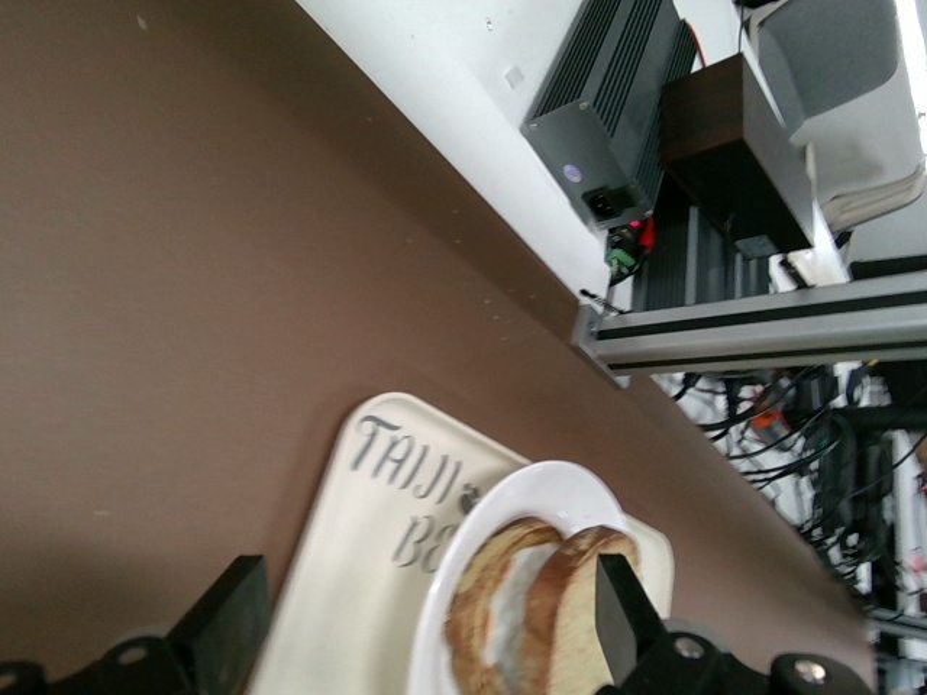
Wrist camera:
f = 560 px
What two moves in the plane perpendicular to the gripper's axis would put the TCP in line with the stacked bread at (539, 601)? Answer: 4.8 centimeters to the right; 8.1 centimeters down
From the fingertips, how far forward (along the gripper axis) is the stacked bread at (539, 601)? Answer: approx. 12.7 centimeters
